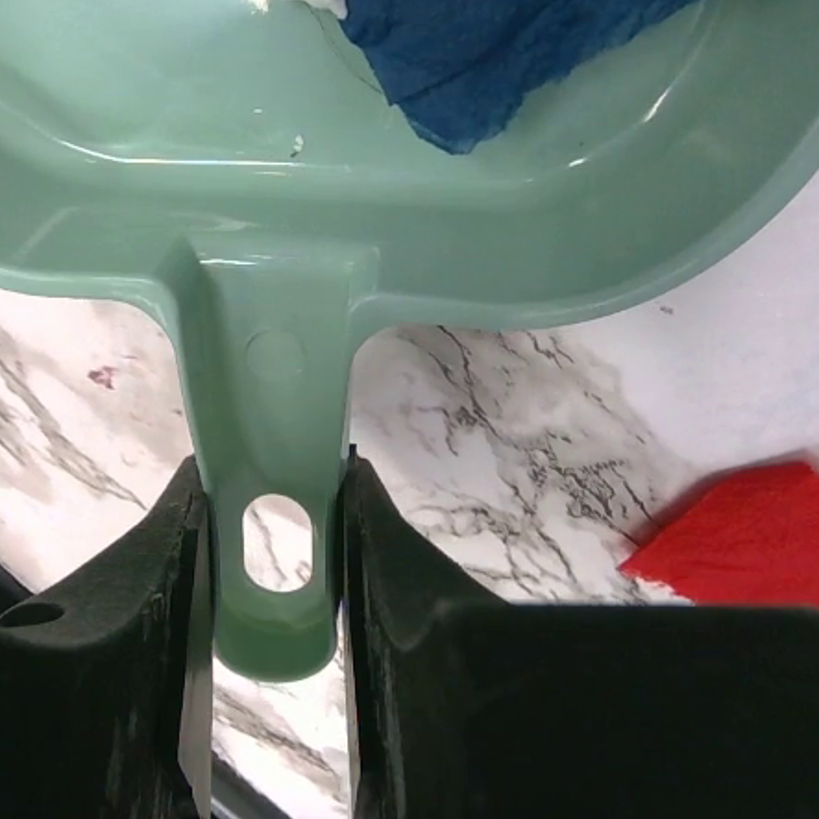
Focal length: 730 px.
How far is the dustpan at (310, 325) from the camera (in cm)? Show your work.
Physical size ≈ 11.1 cm
Endpoints: (310, 12), (310, 670)
Apparent size = 670 - 12 = 658 px
Depth = focal length × physical size / apparent size = 730 × 11.1 / 658 = 12.3 cm
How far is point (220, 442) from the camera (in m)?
0.119
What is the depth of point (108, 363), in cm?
19.1
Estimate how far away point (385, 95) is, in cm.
11.3
